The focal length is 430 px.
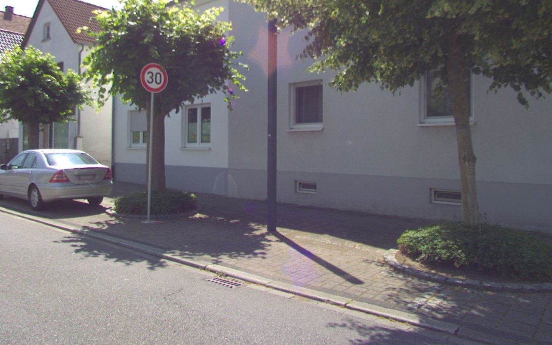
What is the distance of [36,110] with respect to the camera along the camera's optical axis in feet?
44.5

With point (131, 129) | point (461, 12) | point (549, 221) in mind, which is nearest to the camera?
point (461, 12)

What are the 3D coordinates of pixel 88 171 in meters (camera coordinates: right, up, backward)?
(-4.42, 0.01, -9.76)

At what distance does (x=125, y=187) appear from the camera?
48.2ft

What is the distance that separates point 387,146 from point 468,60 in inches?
160

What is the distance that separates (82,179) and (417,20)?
802 cm

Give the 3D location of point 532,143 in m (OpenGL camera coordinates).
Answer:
(4.65, 0.54, -8.31)

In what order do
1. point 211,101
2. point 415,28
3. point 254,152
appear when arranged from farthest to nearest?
1. point 211,101
2. point 254,152
3. point 415,28

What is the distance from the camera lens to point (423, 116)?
31.2 ft

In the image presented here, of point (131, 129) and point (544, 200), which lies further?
point (131, 129)

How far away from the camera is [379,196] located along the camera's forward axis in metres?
10.1

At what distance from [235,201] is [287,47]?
14.1 ft

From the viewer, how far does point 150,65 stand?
8479 millimetres

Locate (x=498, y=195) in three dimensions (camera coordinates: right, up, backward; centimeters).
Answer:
(421, -40, -868)

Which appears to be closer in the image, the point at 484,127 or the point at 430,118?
the point at 484,127

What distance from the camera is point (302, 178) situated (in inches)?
445

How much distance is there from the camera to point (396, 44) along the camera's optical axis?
5054 millimetres

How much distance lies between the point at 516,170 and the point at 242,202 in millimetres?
6307

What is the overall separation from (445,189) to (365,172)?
5.65ft

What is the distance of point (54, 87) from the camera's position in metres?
13.9

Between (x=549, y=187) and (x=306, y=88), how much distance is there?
581 centimetres

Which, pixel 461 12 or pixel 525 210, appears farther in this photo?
pixel 525 210

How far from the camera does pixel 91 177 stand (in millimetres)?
9879
